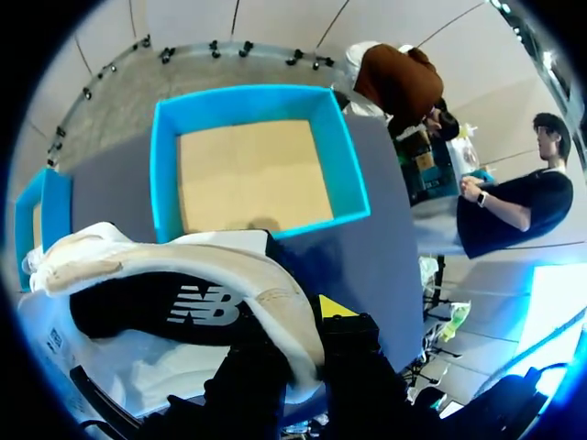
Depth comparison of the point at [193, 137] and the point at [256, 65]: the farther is the point at [256, 65].
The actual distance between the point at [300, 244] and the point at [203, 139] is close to 35 cm.
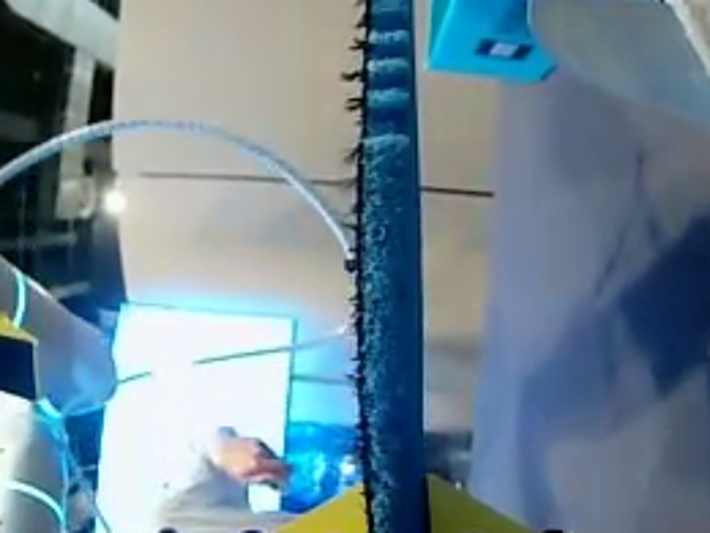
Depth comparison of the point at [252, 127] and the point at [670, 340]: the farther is the point at [252, 127].
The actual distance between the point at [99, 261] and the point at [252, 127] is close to 494 cm.
